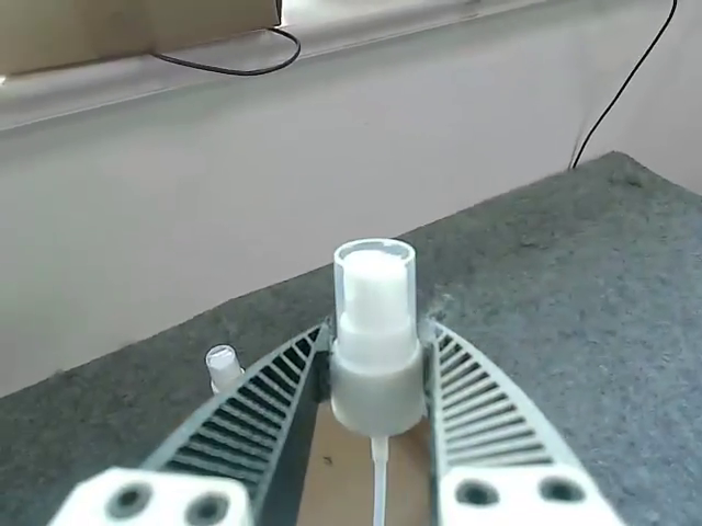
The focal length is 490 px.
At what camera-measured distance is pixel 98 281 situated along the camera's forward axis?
1.436 feet

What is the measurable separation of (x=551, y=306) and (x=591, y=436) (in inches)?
5.54

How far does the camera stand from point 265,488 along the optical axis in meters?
0.08

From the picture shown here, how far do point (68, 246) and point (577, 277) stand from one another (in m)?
0.48

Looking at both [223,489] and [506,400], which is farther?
[506,400]

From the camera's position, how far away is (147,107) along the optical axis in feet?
1.24

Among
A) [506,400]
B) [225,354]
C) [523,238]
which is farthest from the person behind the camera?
[523,238]

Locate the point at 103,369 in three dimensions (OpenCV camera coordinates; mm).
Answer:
(-233, 100, 469)

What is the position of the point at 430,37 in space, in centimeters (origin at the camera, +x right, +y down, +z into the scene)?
(7.5, -21.1, 46.3)

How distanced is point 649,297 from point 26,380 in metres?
0.60

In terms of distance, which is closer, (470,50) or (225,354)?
(225,354)

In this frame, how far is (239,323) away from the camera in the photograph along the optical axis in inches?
19.62

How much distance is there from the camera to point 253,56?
14.19 inches

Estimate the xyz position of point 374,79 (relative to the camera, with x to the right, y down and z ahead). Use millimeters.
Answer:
(23, -171, 460)

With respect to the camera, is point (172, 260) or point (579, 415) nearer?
point (579, 415)

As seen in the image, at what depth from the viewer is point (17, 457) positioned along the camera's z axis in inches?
15.95

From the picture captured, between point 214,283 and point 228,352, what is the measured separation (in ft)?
0.71

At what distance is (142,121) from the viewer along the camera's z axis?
0.38 metres

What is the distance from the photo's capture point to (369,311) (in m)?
0.11

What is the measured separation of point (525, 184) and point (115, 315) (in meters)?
0.52

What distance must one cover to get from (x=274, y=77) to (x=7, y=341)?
0.32 m

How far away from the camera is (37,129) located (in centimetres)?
34.9

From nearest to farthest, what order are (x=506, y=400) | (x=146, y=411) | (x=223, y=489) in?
1. (x=223, y=489)
2. (x=506, y=400)
3. (x=146, y=411)
